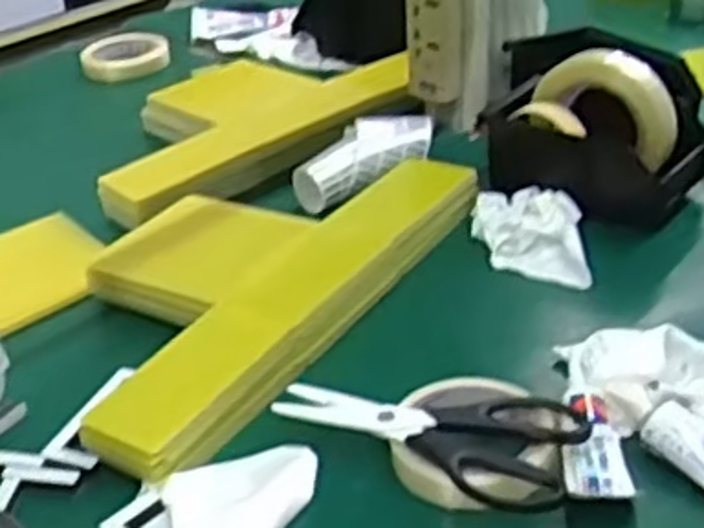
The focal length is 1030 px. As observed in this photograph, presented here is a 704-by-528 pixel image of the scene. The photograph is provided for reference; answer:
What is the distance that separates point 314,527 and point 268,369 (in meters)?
0.129

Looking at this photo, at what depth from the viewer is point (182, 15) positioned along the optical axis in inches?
55.10

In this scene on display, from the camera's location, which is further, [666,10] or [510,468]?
[666,10]

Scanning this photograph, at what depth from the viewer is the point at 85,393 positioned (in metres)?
0.711

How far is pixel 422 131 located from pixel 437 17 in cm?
10.8

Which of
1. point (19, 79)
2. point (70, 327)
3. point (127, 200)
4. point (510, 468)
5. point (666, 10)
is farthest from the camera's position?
point (666, 10)

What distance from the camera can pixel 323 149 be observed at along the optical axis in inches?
37.40

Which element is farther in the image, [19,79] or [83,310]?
[19,79]

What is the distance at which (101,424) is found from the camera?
0.657m

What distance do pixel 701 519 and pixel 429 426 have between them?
15.7cm

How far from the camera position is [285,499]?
2.012 ft

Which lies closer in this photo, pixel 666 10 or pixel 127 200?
pixel 127 200

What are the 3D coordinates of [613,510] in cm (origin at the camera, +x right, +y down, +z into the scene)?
(14.6, 13.9, 59.8)

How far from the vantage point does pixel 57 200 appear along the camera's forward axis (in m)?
1.229

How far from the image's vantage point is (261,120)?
3.299ft

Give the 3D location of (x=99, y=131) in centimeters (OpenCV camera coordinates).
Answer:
(-31.4, -16.6, 126.5)

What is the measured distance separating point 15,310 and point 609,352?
463mm

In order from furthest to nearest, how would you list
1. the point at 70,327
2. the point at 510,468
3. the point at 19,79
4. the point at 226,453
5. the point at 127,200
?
1. the point at 19,79
2. the point at 127,200
3. the point at 70,327
4. the point at 226,453
5. the point at 510,468

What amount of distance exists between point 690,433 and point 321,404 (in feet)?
0.726

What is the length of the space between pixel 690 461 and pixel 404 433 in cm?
16.3

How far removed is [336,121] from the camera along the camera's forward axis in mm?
982

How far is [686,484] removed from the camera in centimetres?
60.7

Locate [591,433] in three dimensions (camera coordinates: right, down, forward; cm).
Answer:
(14.1, 10.1, 63.0)
